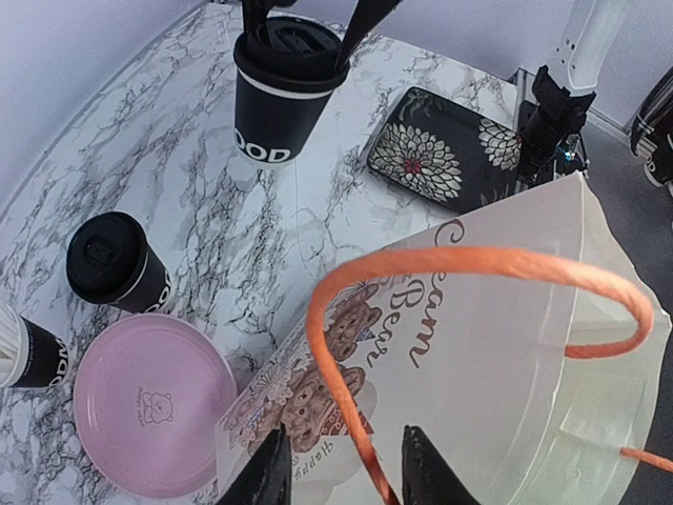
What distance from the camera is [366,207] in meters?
0.434

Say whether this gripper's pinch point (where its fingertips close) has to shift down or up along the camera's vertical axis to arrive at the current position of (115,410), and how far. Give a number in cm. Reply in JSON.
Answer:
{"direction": "down", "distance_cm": 11.3}

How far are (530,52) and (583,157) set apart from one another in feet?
0.788

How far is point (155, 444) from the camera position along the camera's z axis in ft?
1.001

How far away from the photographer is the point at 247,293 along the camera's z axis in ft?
1.259

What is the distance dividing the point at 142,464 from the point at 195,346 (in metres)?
0.147

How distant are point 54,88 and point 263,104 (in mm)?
515

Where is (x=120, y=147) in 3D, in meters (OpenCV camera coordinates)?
(-0.341, -0.171, 0.453)

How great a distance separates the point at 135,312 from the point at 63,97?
454mm

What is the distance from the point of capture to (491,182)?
453 mm

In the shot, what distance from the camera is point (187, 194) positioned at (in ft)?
1.402

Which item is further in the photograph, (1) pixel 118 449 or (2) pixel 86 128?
(2) pixel 86 128

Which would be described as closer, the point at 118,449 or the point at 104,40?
the point at 118,449

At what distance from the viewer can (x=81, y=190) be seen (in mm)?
421

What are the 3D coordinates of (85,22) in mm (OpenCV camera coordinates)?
(-451, -416, 412)

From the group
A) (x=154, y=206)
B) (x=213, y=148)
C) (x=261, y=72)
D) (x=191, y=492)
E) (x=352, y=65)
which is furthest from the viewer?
(x=352, y=65)

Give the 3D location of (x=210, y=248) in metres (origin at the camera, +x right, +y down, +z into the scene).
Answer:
(-0.156, -0.013, 0.401)

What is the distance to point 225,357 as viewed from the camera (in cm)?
35.5

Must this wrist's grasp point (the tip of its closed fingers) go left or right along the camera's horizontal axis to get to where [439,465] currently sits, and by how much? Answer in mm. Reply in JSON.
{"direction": "right", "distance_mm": 21}

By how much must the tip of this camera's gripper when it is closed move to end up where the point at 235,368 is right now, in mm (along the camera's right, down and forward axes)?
(-115, 62, 258)

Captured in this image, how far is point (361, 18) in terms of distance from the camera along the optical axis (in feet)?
0.614

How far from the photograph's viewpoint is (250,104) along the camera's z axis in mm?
238

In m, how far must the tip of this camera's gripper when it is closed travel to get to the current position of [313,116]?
0.234

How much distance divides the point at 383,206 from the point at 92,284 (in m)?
0.335

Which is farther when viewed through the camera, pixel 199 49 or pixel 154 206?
pixel 199 49

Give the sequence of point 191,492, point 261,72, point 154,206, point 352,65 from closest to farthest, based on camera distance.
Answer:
point 261,72 < point 191,492 < point 154,206 < point 352,65

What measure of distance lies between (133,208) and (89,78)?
339mm
